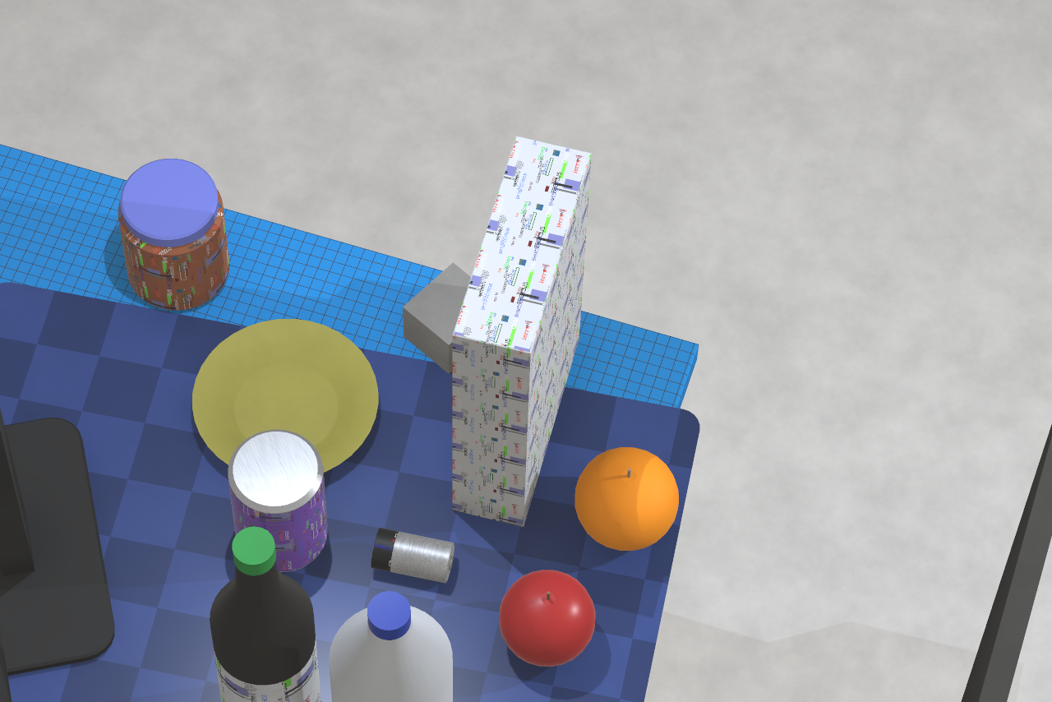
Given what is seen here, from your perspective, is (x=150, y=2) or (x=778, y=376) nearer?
(x=778, y=376)

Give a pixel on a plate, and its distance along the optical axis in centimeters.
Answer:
[286, 389], 268.5 centimeters

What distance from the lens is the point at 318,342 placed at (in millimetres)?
2696

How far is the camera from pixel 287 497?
98.98 inches

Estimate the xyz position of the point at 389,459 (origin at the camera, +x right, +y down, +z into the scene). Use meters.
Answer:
(-0.112, 0.088, 2.658)

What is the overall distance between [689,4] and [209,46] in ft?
1.878

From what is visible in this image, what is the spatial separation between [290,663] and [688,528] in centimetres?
120.5

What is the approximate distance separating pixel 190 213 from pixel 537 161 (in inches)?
12.96

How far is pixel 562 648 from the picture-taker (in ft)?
8.269

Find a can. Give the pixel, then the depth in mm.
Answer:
(280, 494), 2515 mm

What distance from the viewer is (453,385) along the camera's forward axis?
2459 millimetres

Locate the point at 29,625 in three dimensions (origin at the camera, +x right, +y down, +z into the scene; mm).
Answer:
(-391, 217, 2565)

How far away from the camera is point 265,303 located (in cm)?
273.1

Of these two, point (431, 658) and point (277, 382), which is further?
point (277, 382)

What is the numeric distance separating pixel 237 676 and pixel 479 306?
12.80 inches

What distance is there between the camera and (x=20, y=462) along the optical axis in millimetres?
2638

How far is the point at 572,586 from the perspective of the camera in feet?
8.306

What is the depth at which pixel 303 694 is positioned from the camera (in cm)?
243.4

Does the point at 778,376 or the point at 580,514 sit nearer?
the point at 580,514
